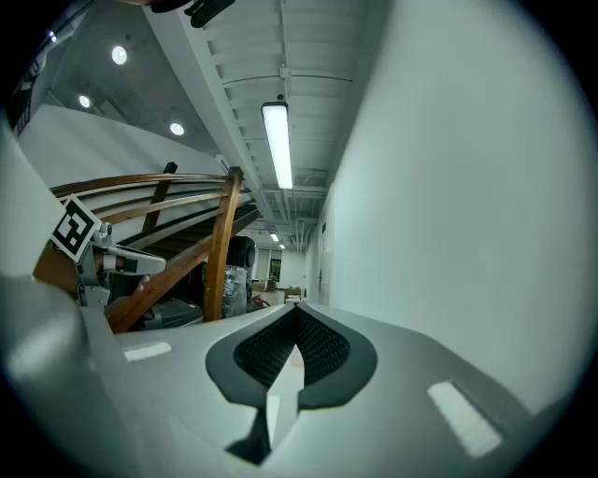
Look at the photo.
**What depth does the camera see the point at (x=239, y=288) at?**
About 1.83 m

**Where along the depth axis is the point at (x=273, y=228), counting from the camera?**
About 3.73 m

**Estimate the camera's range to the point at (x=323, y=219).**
About 2.10 m

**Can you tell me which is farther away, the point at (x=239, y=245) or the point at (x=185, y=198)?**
The point at (x=239, y=245)

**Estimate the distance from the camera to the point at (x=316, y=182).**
About 2.14 m

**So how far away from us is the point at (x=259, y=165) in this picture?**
About 1.85 m

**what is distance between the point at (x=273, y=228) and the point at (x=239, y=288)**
About 2.13 m

